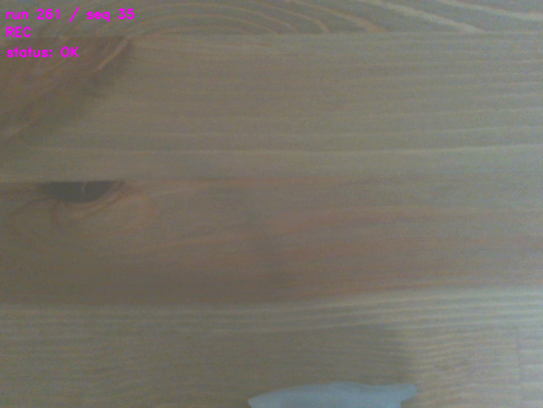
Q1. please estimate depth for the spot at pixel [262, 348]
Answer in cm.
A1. Maybe 14.8 cm.

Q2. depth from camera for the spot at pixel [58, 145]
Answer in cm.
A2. 15.5 cm or so.

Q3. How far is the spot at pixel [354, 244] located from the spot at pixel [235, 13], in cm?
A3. Estimated: 8.1 cm.

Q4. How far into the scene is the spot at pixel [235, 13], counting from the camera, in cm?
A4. The camera is 16.4 cm from the spot at pixel [235, 13].

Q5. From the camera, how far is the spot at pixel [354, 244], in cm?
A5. It's roughly 15.3 cm from the lens.

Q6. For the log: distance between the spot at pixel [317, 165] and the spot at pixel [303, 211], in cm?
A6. Estimated: 1.5 cm.

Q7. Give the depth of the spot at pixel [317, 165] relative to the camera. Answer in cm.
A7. 15.7 cm or so.

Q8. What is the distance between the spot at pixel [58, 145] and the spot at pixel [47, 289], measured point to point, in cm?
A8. I'd say 4.2 cm.

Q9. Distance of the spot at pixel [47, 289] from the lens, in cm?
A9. About 14.9 cm from the camera.

